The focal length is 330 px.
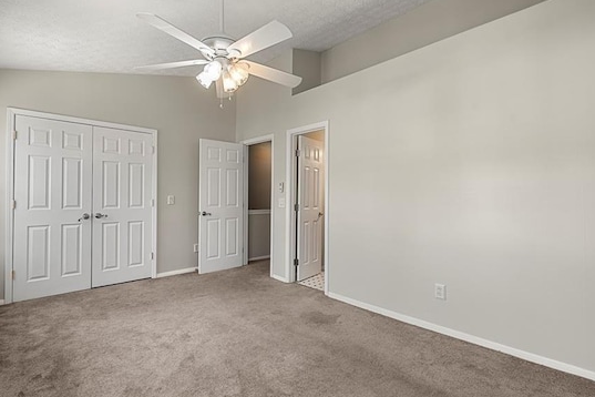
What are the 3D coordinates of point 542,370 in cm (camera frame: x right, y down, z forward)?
(164, 116, 230)

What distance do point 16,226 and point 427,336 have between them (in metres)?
4.23

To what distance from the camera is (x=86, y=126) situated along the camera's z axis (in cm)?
390

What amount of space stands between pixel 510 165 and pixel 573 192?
42 cm

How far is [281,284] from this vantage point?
4.31 meters

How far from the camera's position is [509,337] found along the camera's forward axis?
254 cm

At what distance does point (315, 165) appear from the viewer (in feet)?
15.5

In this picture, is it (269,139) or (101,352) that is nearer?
(101,352)

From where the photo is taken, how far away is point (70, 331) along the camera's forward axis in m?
2.71

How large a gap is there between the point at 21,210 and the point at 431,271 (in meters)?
4.22

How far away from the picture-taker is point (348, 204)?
3.70 metres

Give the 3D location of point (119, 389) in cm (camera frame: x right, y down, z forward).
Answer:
(-107, 114, 191)

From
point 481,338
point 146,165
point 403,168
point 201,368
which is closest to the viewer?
point 201,368

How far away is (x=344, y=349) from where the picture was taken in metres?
2.52

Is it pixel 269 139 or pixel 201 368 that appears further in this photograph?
pixel 269 139

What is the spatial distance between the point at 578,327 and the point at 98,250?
4675mm

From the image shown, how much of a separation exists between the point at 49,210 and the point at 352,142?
3.49 metres

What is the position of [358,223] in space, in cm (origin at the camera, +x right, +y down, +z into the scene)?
(65, 27, 359)

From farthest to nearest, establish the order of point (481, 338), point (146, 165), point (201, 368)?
1. point (146, 165)
2. point (481, 338)
3. point (201, 368)

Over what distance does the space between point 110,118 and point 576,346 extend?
16.4 feet

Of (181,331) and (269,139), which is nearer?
(181,331)

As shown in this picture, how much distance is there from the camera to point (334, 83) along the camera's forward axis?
152 inches

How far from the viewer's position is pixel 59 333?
8.74ft
